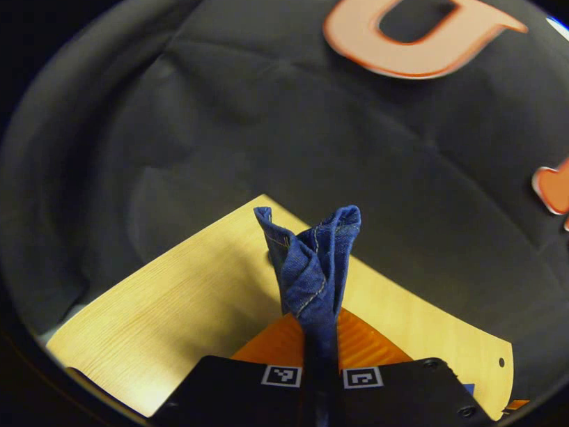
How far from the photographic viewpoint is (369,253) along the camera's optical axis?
0.50 m

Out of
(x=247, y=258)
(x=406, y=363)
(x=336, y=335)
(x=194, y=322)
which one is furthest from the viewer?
(x=247, y=258)

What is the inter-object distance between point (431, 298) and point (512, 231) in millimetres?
307

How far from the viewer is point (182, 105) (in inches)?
16.30

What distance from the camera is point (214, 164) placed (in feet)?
1.69

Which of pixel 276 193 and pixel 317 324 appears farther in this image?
pixel 276 193

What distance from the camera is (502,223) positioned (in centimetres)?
29.0

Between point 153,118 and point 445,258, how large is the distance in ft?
2.56

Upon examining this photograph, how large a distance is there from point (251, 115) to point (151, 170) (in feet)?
0.96

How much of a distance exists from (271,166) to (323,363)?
1.548 feet

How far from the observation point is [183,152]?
0.49 meters

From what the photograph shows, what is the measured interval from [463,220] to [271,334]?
0.45 meters

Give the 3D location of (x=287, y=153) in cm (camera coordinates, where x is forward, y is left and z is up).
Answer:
(47.4, -0.5, 14.9)

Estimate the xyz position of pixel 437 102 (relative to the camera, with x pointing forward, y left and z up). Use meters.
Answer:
(0.269, -0.252, 0.219)

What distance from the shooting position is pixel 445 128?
0.29m

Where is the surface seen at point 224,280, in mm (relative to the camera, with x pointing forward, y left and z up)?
(336, 99, -120)

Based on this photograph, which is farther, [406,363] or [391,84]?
[391,84]

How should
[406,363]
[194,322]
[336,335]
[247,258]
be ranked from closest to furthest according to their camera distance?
[406,363], [336,335], [194,322], [247,258]

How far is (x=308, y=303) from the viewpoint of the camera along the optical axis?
0.12 m

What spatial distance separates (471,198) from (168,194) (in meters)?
0.70

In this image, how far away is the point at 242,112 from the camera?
43.5cm

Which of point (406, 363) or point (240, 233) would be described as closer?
point (406, 363)

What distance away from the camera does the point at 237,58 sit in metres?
0.34
